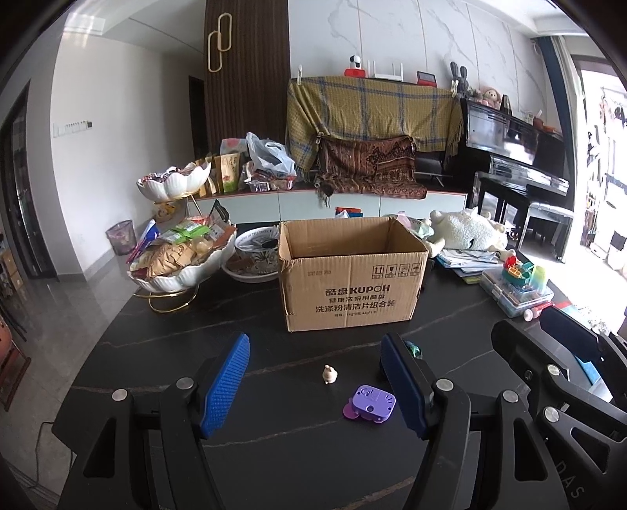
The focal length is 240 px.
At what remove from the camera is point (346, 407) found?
11.38 inches

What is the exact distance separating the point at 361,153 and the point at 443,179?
0.68 metres

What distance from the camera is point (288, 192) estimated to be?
1.44 meters

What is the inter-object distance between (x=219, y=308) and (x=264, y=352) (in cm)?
16.4

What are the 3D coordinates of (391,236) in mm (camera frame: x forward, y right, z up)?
(472, 157, 75)

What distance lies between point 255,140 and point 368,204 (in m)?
0.88

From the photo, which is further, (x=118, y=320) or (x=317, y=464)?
(x=118, y=320)

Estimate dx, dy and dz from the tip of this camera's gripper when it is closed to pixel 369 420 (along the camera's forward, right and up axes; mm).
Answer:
(145, 75, -163)

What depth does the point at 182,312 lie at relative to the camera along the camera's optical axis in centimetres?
47.1

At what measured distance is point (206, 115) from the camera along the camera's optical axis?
1458 mm

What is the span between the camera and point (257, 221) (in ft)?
5.07

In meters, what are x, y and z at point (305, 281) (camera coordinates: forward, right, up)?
(0.359, -0.012, -0.012)

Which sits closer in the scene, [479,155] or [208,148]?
[479,155]

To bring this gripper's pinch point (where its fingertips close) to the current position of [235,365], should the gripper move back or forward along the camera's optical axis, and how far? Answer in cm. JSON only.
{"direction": "back", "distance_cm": 3.1}

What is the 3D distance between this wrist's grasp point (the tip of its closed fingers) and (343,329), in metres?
0.31

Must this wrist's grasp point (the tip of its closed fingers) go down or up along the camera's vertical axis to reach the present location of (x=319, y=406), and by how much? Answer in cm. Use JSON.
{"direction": "down", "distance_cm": 15.0}

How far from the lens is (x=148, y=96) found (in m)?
1.82

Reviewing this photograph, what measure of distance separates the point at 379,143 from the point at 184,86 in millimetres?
3335

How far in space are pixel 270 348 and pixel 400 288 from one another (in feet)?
0.79

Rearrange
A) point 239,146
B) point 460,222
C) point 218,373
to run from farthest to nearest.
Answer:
point 239,146
point 460,222
point 218,373

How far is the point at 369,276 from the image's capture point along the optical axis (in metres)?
0.36

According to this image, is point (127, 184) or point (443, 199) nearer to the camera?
point (443, 199)

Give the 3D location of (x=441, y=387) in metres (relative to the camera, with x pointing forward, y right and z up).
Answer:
(0.069, 0.045, -0.040)

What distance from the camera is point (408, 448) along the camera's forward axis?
23.1cm

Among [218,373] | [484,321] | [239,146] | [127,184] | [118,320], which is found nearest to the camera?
[218,373]

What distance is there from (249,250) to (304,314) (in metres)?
0.24

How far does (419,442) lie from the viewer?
236 millimetres
